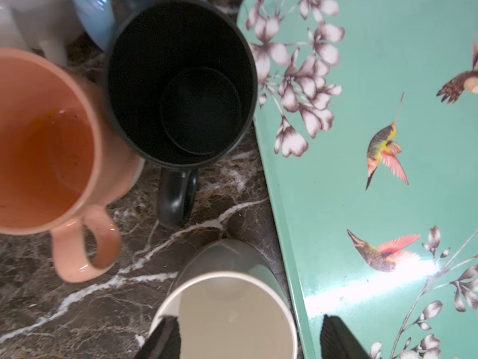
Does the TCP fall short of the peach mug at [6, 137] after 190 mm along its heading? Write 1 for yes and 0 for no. 0
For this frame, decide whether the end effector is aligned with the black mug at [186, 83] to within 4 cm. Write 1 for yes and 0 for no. 0
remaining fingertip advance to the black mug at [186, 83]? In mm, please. ~169 mm.
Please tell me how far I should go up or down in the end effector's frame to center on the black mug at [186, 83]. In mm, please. Up: 53 mm.
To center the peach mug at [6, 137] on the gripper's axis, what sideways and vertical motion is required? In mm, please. Left: 162 mm and up: 30 mm.
